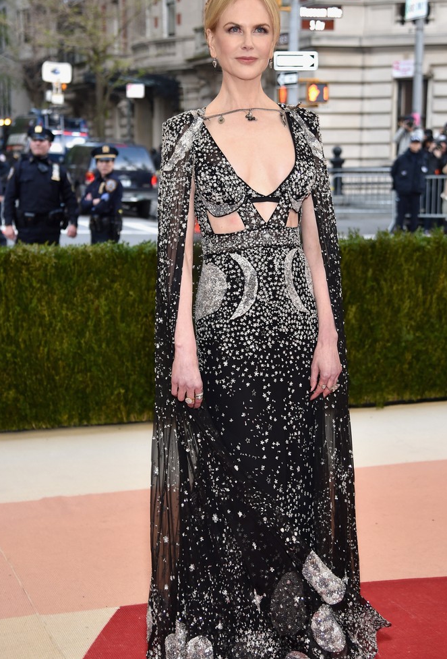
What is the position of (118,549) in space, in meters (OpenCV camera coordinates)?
(-0.55, 1.16, 5.03)

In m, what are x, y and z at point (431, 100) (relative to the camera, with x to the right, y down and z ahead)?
(6.77, -7.42, 31.27)

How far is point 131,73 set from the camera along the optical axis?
47642mm

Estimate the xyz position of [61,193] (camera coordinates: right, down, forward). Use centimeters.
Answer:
(-181, -151, 1068)

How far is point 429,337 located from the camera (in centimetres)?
798

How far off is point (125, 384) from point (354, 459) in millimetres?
1941

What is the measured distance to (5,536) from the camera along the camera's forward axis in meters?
5.24

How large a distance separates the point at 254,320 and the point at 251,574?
896 mm

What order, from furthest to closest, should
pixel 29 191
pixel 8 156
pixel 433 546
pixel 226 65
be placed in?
1. pixel 8 156
2. pixel 29 191
3. pixel 433 546
4. pixel 226 65

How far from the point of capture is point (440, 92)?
31.2m

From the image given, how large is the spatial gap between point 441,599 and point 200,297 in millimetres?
1938

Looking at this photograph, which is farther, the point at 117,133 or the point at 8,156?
the point at 117,133

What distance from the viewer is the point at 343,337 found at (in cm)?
359

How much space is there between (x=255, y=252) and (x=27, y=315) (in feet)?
14.0

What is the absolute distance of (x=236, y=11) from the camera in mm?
3273

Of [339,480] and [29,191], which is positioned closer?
[339,480]

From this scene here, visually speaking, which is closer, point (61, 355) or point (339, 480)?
point (339, 480)

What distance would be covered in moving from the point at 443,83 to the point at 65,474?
2757cm

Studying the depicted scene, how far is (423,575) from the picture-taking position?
15.2 feet

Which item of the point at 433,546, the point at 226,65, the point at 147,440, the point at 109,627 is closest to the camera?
the point at 226,65

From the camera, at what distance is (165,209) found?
336 centimetres

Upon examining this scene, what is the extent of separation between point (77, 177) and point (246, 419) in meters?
21.7

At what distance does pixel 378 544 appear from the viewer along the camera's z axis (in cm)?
503
